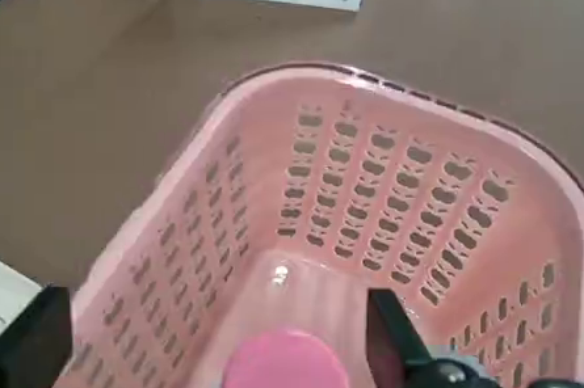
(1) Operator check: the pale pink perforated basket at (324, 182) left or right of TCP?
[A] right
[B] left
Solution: [A] right
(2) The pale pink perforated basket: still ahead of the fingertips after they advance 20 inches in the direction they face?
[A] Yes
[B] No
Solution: [B] No
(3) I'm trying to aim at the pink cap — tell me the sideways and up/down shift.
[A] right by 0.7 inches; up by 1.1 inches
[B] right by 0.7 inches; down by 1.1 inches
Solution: [B] right by 0.7 inches; down by 1.1 inches
